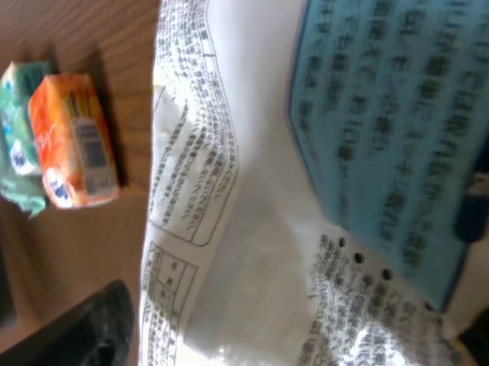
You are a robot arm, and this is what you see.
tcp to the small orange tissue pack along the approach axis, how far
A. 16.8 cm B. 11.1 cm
B.
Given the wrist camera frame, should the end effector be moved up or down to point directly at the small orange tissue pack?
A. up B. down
A.
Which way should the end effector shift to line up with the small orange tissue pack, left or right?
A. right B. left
B.
